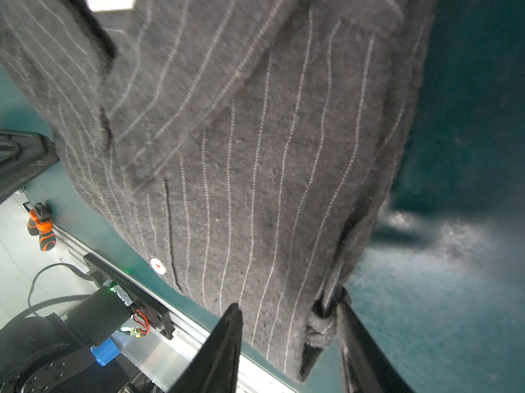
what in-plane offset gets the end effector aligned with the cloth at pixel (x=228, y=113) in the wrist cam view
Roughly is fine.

It needs 2 cm to the left and 7 cm up.

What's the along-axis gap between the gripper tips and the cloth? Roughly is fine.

Approximately 3 cm.

